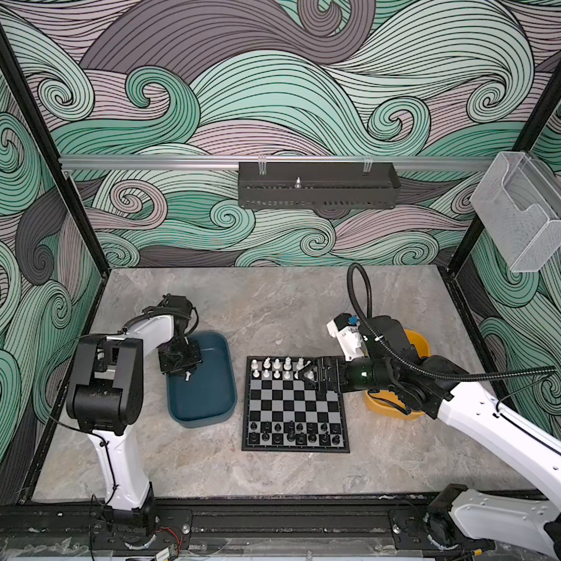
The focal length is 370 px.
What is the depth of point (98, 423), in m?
0.555
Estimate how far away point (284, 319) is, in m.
1.113
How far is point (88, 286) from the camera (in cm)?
119.2
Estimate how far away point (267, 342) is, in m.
1.060
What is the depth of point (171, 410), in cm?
85.2
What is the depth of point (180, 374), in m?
0.909
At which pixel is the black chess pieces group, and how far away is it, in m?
(296, 432), 0.861 m
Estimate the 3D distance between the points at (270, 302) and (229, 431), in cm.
43.0
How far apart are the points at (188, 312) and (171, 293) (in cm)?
32.8
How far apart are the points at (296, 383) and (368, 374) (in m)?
0.337
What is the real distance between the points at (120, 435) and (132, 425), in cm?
2.5
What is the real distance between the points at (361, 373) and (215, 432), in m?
0.418
